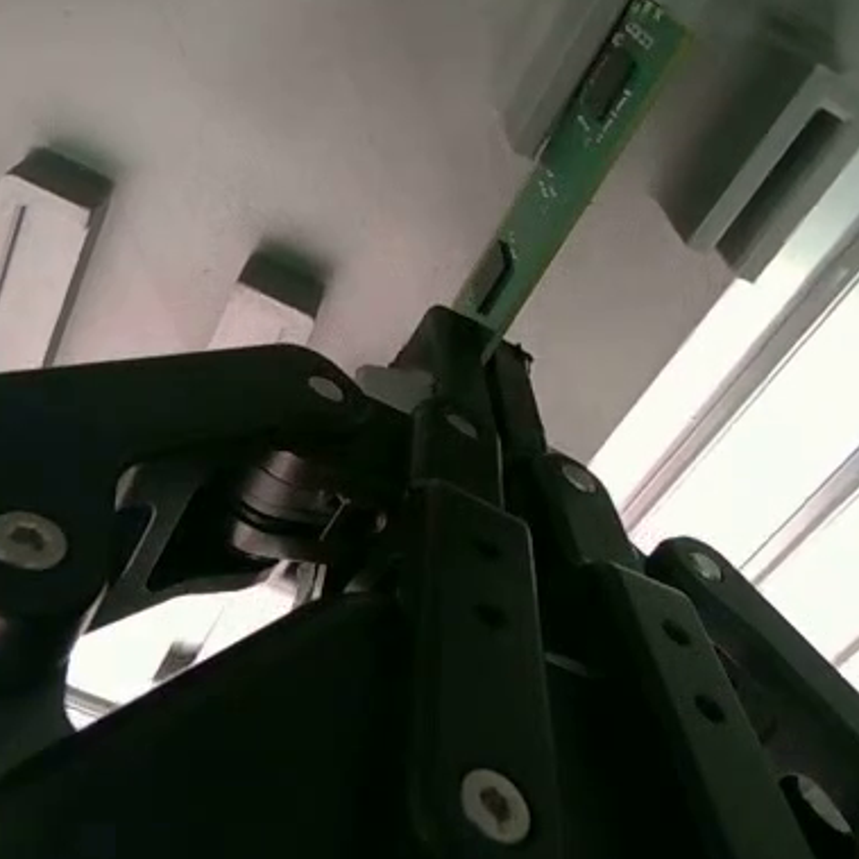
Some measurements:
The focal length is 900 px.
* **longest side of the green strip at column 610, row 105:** 5.8 cm.
